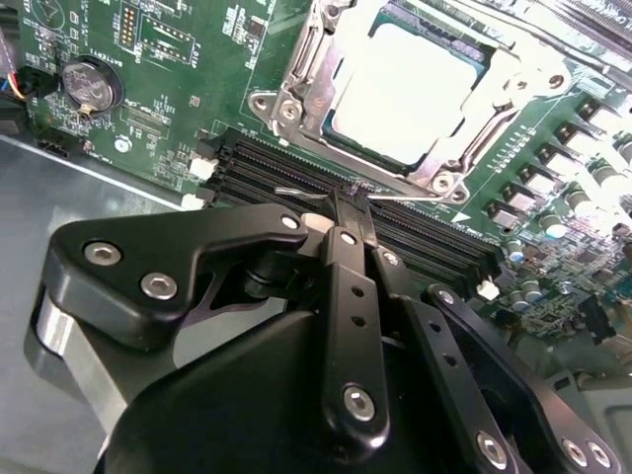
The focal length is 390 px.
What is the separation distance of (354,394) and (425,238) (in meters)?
0.136

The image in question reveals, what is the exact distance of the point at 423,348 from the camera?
0.085 m

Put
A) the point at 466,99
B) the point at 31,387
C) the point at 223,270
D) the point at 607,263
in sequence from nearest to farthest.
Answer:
1. the point at 223,270
2. the point at 31,387
3. the point at 466,99
4. the point at 607,263

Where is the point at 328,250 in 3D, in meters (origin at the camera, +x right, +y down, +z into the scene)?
(0.004, 0.004, 0.110)

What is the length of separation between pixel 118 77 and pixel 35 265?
0.265ft

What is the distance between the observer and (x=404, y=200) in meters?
0.179

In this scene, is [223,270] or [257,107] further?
[257,107]

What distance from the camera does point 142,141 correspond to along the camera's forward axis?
177mm

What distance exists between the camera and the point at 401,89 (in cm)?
13.9

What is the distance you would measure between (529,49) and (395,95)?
0.046 m

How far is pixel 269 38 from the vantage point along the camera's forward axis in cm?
14.1

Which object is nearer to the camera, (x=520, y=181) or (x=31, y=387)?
(x=31, y=387)

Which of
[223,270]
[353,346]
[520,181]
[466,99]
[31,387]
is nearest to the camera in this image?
[353,346]

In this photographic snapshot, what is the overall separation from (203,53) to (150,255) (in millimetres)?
101

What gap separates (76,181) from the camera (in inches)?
6.99

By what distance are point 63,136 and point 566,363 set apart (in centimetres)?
28.9

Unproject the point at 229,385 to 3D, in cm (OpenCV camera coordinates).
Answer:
(-1.4, 2.5, 6.4)

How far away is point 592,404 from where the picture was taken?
0.174 m

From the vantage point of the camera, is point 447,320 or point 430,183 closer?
point 447,320

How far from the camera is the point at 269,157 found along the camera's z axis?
0.170 m

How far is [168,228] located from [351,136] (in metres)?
0.089

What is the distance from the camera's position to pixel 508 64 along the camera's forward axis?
13.0 centimetres

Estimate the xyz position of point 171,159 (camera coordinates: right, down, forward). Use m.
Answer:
(-0.067, -0.035, 0.181)
